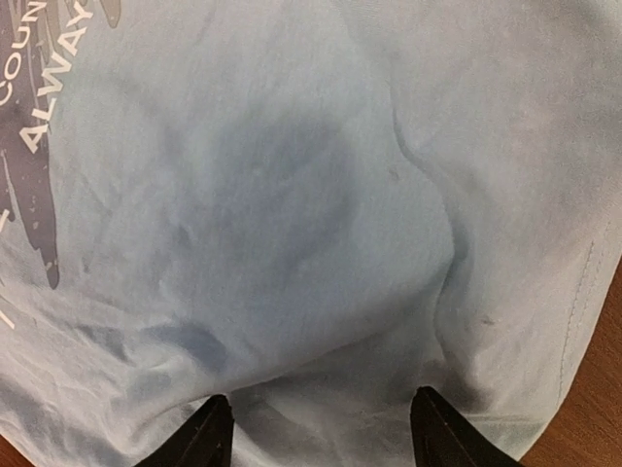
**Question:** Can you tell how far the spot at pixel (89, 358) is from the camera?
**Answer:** 9.1 cm

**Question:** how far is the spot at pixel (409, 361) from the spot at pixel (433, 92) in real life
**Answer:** 7.7 cm

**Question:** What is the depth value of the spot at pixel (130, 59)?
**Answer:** 8.1 cm

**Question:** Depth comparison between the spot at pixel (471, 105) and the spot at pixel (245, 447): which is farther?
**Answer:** The spot at pixel (245, 447)

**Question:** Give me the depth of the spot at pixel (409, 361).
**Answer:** 9.3 cm

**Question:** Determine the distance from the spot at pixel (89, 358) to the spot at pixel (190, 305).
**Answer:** 5.0 cm

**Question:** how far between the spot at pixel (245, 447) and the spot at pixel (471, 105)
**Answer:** 12.9 cm

